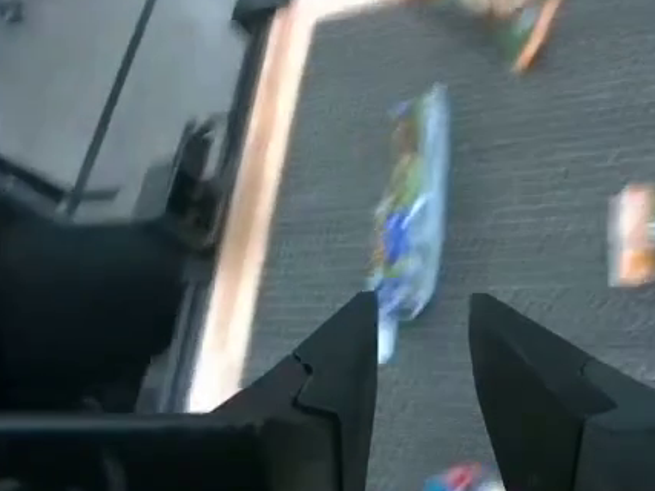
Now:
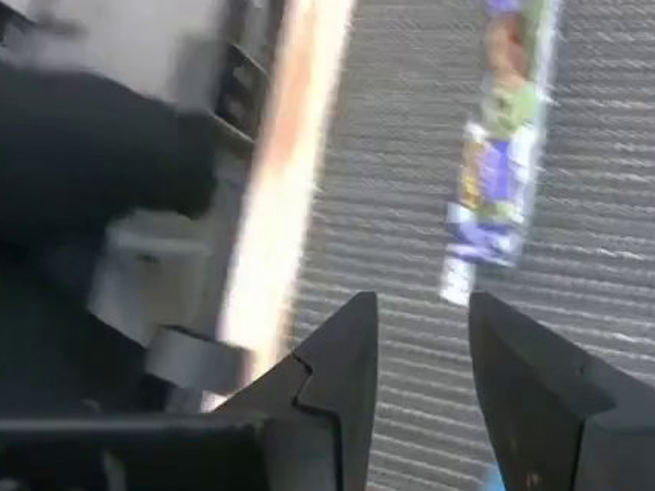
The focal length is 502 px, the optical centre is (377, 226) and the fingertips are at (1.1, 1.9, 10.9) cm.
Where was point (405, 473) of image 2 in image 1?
out of view
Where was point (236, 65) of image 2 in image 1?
[192, 181]
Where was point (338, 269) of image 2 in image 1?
[280, 342]
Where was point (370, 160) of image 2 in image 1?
[303, 250]
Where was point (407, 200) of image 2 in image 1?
[332, 280]
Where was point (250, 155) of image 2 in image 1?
[211, 257]
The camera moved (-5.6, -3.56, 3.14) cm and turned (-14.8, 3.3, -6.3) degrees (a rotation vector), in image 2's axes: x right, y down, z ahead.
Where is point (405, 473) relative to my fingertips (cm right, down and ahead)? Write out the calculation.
Match in image 1: out of view, so can't triangulate
Depth: about 22.6 cm
Right of the camera = (x - centre x) * depth / focal length = (405 - 377) * 22.6 / 502 = 1.3 cm
Down from the camera = (y - centre y) * depth / focal length = (473 - 226) * 22.6 / 502 = 11.1 cm
Offset = (right, down, depth) - fingertips = (1.3, 11.1, 22.6) - (1.1, 1.9, 10.9) = (0.2, 9.2, 11.7) cm
Between the fingers? no
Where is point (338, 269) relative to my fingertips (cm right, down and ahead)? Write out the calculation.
Match in image 1: (280, 342)
Lens distortion: small
Without the rotation = (280, 342) rotated by (14.8, -3.3, 6.3) degrees = (247, 198)
Shift in x = 247 - 338 = -91 px
Pixels from centre = 247 - 377 = -130 px
Depth = (focal length * move right - pixels from centre * move ahead) / shift = (502 * (-5.6) - (-130) * 3.14) / (-91) = (-2811.2 - (-408.2)) / (-91) = -2403 / (-91) = 26.4 cm
Right of the camera = (x - centre x) * depth / focal length = (338 - 377) * 26.4 / 502 = -2.1 cm
Down from the camera = (y - centre y) * depth / focal length = (269 - 226) * 26.4 / 502 = 2.3 cm
Offset = (right, down, depth) - fingertips = (-2.1, 2.3, 26.4) - (1.1, 1.9, 10.9) = (-3.2, 0.4, 15.5) cm
Between the fingers? no
